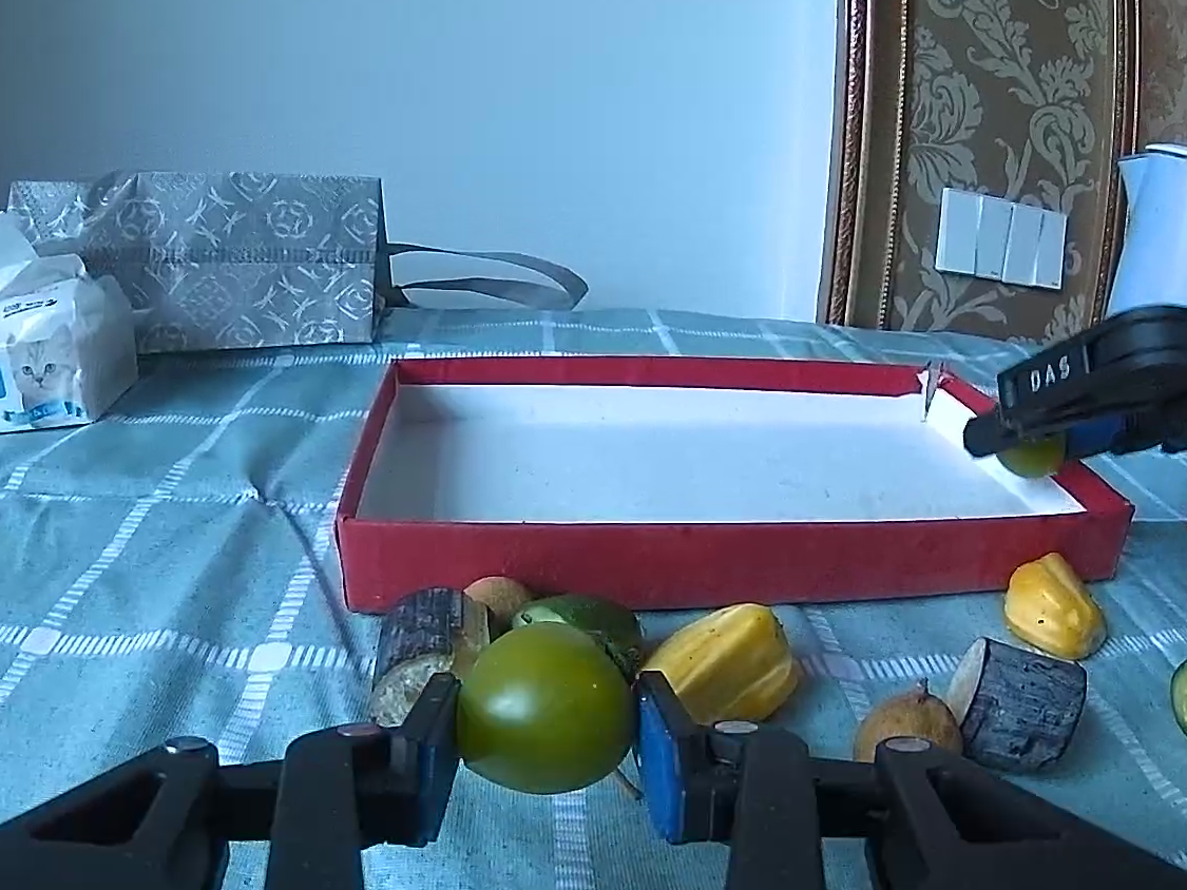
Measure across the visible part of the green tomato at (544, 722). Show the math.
Real span ≈ 3.0 cm
Edges: (544, 623), (544, 793)
Span in pixels = 793 − 623 = 170 px
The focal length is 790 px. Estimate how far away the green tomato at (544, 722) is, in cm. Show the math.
Distance from the camera = focal length × real span ÷ span in pixels = 790 × 3.0 ÷ 170 = 13.9 cm
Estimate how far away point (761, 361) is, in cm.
41.4
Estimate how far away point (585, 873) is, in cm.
16.1
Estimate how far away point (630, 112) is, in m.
0.723
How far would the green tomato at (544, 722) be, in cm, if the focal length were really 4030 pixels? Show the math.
Distance from the camera = focal length × real span ÷ span in pixels = 4030 × 3.0 ÷ 170 = 71.1 cm
